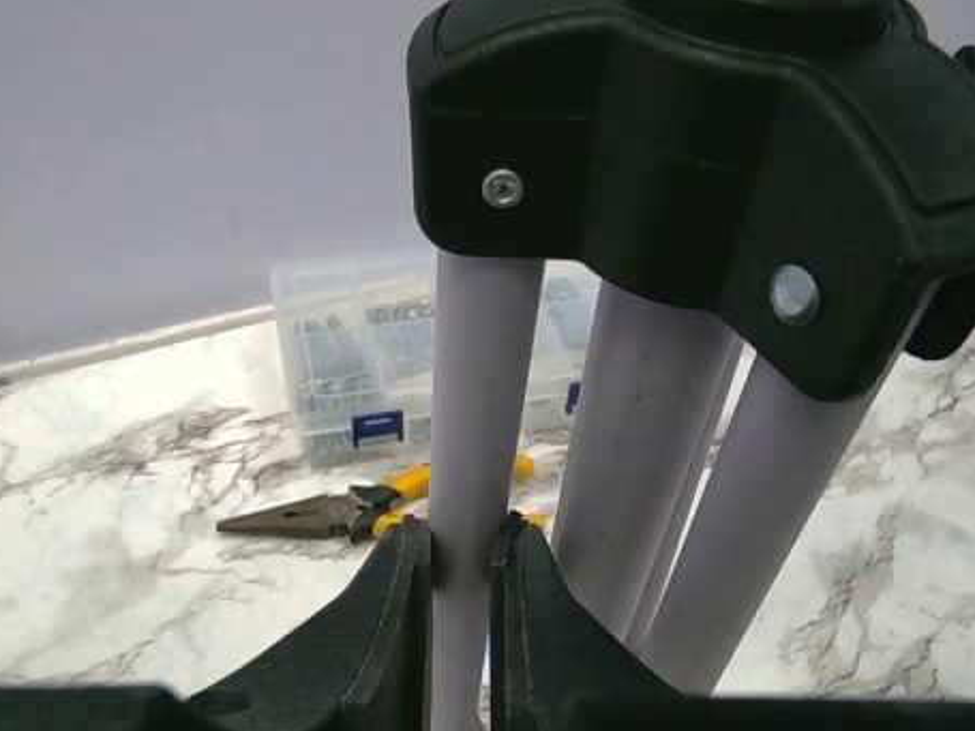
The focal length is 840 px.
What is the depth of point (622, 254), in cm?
8.8
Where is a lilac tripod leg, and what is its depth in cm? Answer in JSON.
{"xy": [654, 365], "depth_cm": 10.4}
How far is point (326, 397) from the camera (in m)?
0.434
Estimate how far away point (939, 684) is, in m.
0.395
